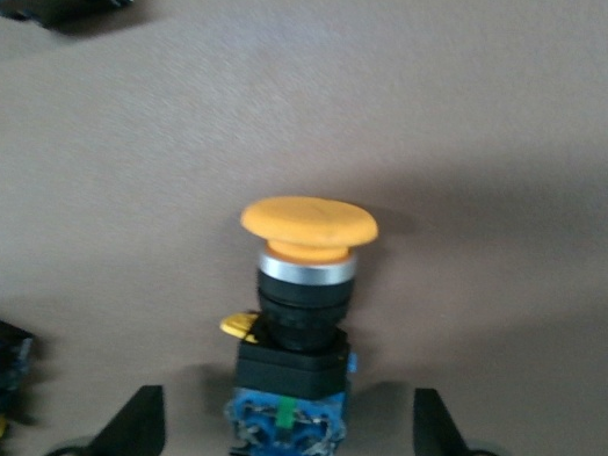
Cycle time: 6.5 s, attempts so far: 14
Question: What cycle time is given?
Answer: The cycle time given is 6.5 s.

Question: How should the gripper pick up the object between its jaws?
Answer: Grip the body gently from both sides

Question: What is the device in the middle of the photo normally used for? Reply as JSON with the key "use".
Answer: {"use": "pressing by hand to switch an electrical circuit or machine"}

Question: More than 29 cm between the camera and the point at <165, 224>?
Answer: no

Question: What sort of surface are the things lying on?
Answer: A plain, greyish-beige surface

Question: For my depth test, please say which of the point at <562, 426> and the yellow button near <297, 316> is the farther object.
Answer: the point at <562, 426>

Question: distance from camera to the point at <26, 421>?
Answer: 18 cm

